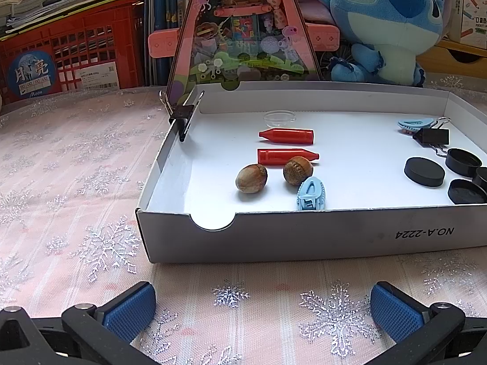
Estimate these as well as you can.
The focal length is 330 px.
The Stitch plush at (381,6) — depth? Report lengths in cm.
30.1 cm
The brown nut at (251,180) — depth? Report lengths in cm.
21.0 cm
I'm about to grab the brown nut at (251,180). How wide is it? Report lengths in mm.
20 mm
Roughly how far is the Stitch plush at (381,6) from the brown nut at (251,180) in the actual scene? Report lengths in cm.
26.4 cm
